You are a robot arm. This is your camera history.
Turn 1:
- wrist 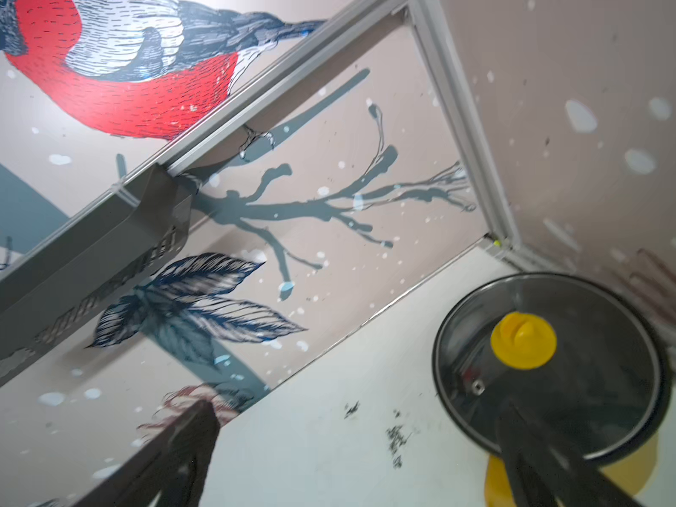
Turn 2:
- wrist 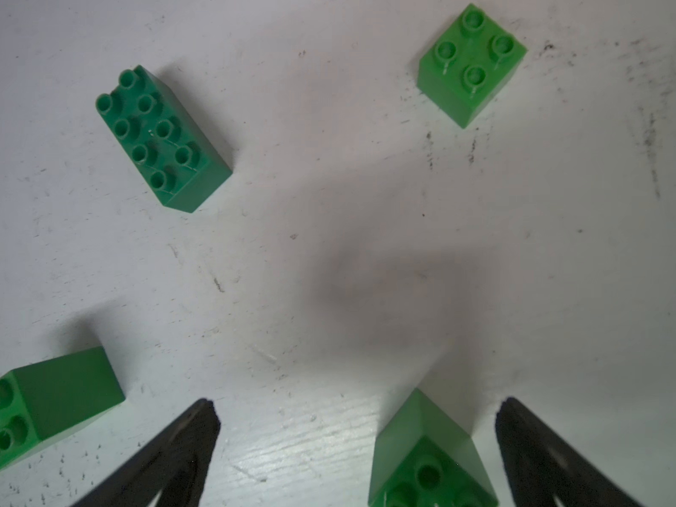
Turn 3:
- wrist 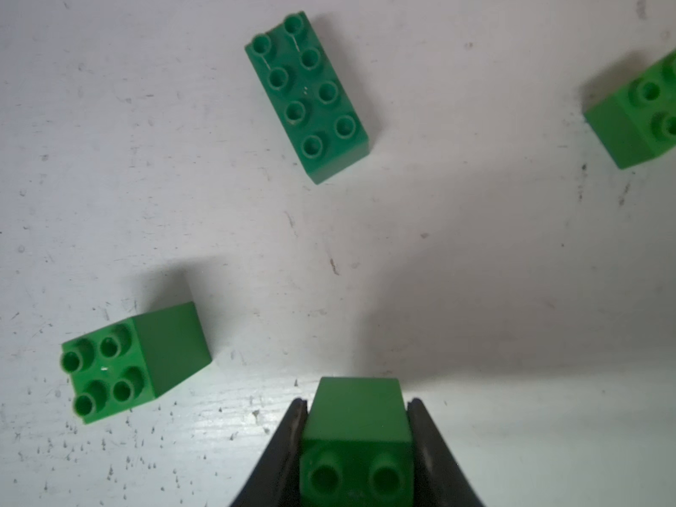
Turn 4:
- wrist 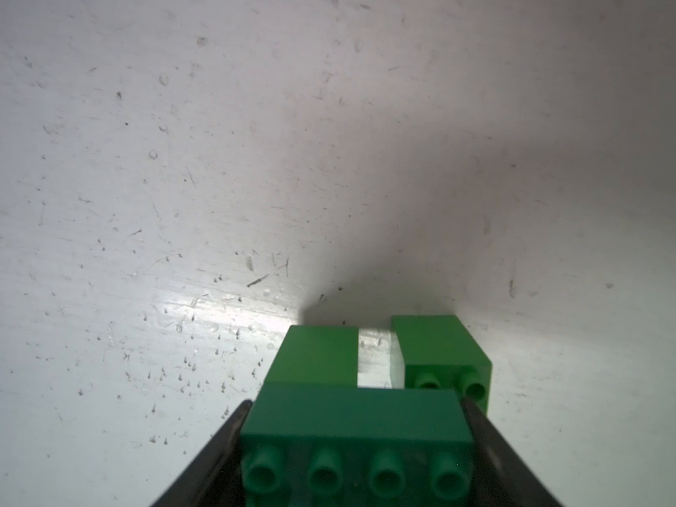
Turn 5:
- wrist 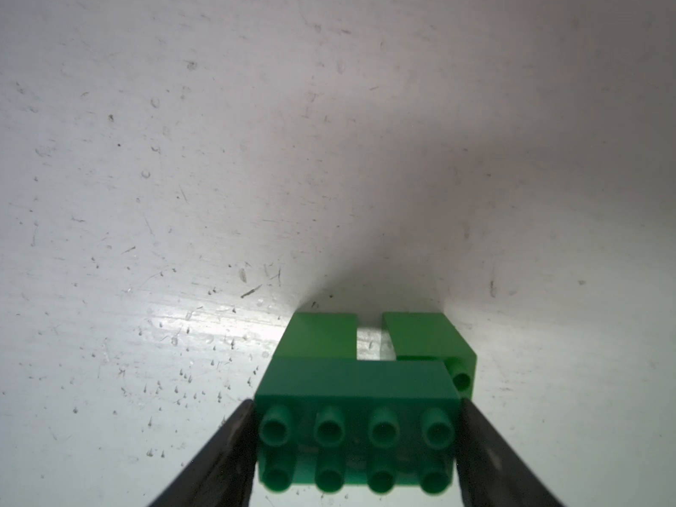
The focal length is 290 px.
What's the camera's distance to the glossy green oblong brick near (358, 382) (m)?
Approx. 0.088 meters
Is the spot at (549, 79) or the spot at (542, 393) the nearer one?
The spot at (549, 79)
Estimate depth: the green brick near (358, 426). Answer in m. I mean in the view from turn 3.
Approx. 0.080 meters
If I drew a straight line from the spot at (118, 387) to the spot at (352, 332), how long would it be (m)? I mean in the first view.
Approx. 0.457 meters
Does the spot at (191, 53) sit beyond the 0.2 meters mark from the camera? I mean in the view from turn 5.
No
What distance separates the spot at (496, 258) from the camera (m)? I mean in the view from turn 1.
Approx. 0.504 meters
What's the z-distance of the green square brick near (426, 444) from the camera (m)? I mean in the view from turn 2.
Approx. 0.097 meters
